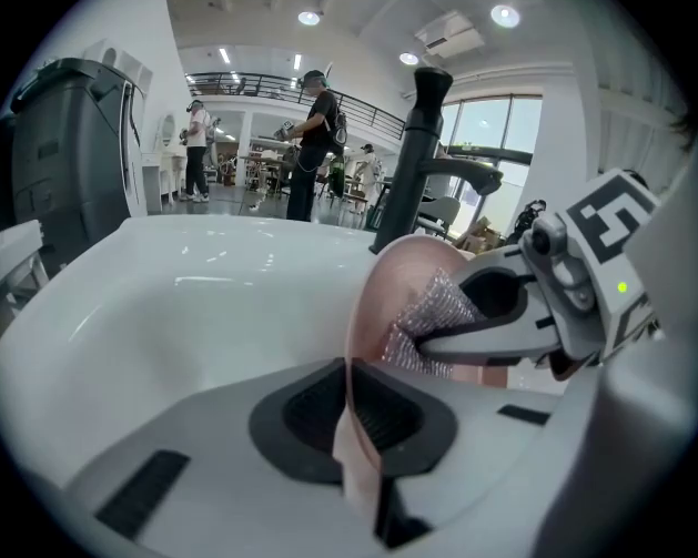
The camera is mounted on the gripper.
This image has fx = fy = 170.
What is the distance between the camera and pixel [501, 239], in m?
2.435 m
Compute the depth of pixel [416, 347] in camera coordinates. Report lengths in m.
0.120 m
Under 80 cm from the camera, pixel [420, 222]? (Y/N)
N
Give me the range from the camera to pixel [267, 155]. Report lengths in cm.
106.3 cm
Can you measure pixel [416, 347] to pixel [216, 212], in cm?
247.8 cm
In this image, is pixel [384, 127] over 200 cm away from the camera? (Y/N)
Y
